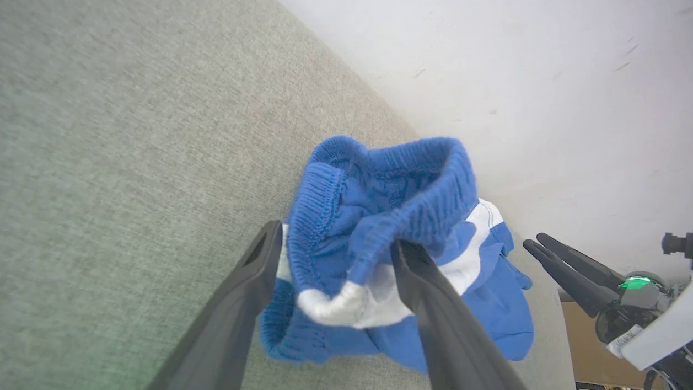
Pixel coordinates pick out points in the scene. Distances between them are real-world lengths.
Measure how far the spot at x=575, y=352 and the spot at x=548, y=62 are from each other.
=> Around 97.1 centimetres
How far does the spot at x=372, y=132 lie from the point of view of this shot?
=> Around 23.6 centimetres
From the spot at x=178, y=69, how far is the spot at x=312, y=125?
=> Around 8.3 centimetres
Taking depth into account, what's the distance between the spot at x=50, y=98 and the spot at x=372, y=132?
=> Around 19.5 centimetres
